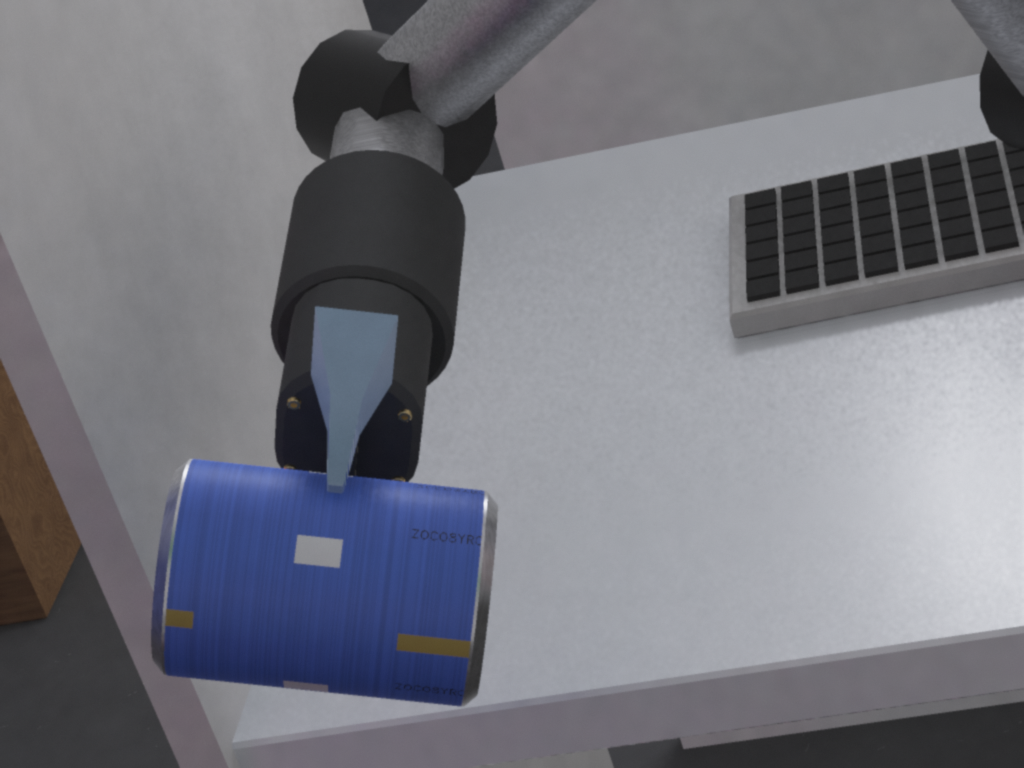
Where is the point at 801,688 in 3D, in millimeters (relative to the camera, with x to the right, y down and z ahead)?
(112, 118, 945)

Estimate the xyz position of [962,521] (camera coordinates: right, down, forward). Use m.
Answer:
(0.183, 0.056, 0.988)

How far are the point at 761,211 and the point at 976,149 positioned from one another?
113 millimetres

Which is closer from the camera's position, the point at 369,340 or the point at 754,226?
the point at 369,340

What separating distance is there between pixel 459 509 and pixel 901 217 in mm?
448

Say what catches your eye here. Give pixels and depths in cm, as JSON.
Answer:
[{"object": "can", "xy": [324, 583], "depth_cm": 79.4}]

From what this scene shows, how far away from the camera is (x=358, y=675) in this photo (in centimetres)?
80.7

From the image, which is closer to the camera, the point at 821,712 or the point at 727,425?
the point at 821,712

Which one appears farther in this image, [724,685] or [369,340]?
[724,685]

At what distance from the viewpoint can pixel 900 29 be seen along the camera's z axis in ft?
5.400

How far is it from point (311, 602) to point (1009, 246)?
476 millimetres

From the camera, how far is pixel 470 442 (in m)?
1.152

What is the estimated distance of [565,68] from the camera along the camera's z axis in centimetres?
169.0

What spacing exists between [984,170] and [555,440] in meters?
0.263

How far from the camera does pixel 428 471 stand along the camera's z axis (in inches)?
44.88

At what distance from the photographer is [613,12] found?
1.664m

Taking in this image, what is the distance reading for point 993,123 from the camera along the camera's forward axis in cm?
101.7

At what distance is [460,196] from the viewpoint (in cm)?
139.6
